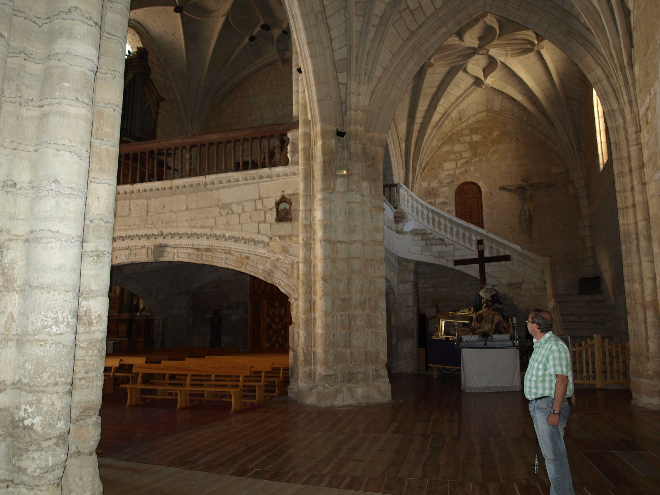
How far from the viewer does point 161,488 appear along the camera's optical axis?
11.4ft

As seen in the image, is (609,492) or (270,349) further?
(270,349)

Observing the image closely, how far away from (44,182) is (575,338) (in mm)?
10770

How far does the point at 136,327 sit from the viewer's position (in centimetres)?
1329

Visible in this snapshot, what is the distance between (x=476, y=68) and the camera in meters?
14.0

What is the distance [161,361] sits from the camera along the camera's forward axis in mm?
8492

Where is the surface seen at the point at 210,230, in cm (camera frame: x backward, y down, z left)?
(-830, -29, 206)

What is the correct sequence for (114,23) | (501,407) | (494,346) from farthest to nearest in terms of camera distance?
(494,346) > (501,407) > (114,23)

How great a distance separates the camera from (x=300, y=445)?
15.5ft

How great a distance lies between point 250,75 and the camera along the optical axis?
15164 millimetres

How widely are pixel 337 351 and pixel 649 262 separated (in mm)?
4859

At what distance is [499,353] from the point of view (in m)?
8.11

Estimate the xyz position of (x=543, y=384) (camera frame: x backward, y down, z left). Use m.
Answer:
(-2.90, 0.82, -1.29)

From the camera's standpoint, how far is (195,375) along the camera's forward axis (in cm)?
864

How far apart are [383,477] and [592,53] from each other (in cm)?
768

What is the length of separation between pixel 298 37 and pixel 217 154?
8.74 feet

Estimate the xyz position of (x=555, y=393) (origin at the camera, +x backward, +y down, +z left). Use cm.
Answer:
(-279, 85, -131)

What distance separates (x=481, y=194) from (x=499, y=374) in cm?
912

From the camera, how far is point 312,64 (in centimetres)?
775

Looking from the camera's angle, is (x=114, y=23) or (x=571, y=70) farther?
(x=571, y=70)

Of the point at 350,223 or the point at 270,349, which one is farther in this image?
the point at 270,349

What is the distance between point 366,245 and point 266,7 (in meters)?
8.79

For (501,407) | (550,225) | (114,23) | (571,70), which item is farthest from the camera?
(550,225)
